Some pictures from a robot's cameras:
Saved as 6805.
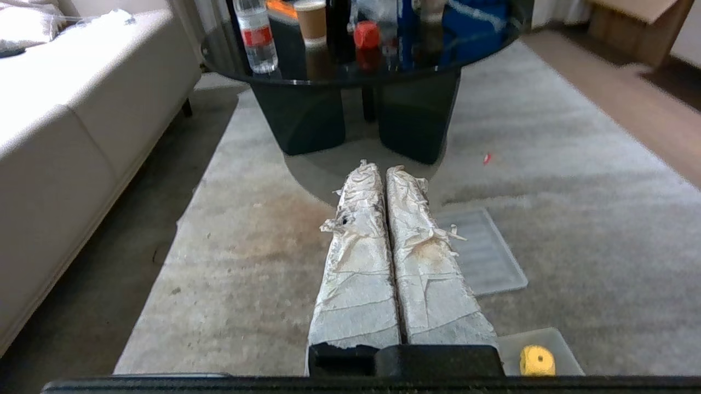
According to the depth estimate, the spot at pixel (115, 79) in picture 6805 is 39.7 inches from the camera.
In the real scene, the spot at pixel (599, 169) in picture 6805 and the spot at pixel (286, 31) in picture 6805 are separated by 42.9 inches, point to point.
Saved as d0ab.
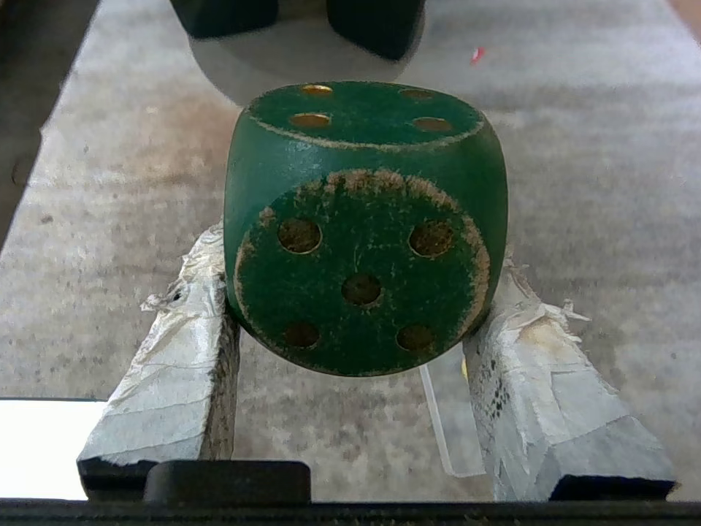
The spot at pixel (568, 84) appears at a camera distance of 44.2 inches.
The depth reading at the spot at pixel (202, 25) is 45.0 inches.
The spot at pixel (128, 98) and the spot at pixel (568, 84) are 40.7 inches apart.
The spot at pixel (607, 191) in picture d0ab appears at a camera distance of 37.6 inches.
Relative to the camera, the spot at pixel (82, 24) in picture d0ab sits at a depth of 48.0 inches.
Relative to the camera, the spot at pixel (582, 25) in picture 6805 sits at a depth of 83.2 inches.
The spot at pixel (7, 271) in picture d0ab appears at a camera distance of 31.8 inches.
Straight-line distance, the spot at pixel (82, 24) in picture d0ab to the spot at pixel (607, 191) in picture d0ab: 54.1 inches.
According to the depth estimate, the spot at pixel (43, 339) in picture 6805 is 32.9 inches from the camera.
